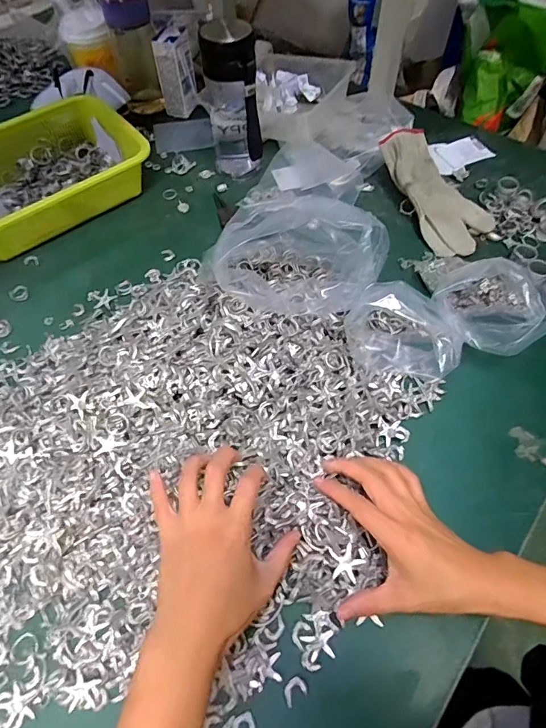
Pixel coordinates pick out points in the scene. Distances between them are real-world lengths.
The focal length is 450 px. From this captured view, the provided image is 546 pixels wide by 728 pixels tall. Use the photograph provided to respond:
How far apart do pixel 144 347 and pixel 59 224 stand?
0.840 feet

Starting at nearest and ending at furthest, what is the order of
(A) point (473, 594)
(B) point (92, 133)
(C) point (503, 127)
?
(A) point (473, 594)
(B) point (92, 133)
(C) point (503, 127)

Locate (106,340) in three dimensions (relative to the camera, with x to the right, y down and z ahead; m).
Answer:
(-0.174, -0.025, 0.473)

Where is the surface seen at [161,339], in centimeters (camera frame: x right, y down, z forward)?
(-11.3, -2.5, 46.1)

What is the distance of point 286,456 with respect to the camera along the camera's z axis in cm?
41.6

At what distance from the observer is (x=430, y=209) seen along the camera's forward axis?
23.05 inches

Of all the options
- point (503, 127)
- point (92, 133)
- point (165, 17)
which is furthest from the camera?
point (503, 127)

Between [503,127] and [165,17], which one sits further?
[503,127]

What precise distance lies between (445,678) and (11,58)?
1080mm

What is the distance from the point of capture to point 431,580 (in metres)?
0.338

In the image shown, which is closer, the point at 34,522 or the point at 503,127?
the point at 34,522

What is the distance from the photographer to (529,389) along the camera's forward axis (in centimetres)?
47.5

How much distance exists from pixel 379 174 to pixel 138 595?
595 mm

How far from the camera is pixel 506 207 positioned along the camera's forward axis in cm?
61.6

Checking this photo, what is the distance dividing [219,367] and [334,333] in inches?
5.39

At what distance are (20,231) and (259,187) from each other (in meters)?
0.318

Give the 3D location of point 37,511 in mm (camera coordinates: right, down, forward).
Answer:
(-200, 126, 386)

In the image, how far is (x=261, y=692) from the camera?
0.341 metres

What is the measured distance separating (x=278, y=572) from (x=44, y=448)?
9.23 inches

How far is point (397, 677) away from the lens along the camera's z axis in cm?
34.5

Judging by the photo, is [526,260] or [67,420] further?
[526,260]

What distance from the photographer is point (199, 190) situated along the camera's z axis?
0.652m

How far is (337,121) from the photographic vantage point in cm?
67.3
